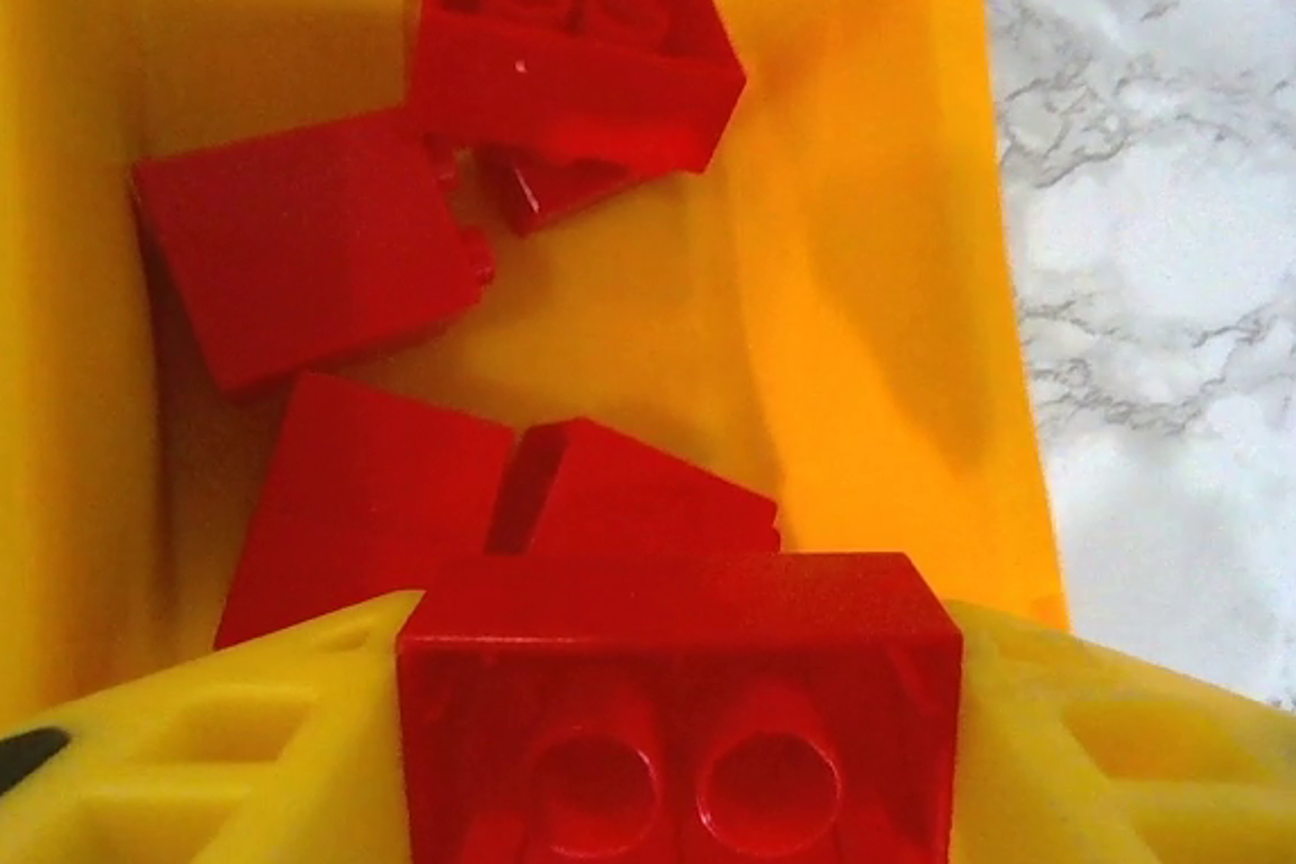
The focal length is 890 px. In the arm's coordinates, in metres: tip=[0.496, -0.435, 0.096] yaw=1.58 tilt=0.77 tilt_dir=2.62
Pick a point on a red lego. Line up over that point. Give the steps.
Red lego: pixel (677, 727)
Going straight down, the gripper lands at: (682, 647)
Gap right in the picture ≈ -0.010 m
Gap up in the picture ≈ -0.003 m
Picture right, in the arm's axes = (cos(yaw), sin(yaw)) = (cos(1.58), sin(1.58)) = (-0.009, 1.000)
Picture up, in the arm's axes = (-sin(yaw), cos(yaw)) = (-1.000, -0.009)
Move = gap right * picture right + gap up * picture up = -0.010 * (-0.009, 1.000) + (-0.003) * (-1.000, -0.009) = (0.003, -0.010) m
New position = tip + move = (0.496, -0.435) + (0.003, -0.010) = (0.499, -0.445) m
Distance to move = sqrt(0.003^2 + (-0.010)^2) = 0.010 m
Lined up before the move (within 0.02 m)? 0.010 < 0.02, so yes
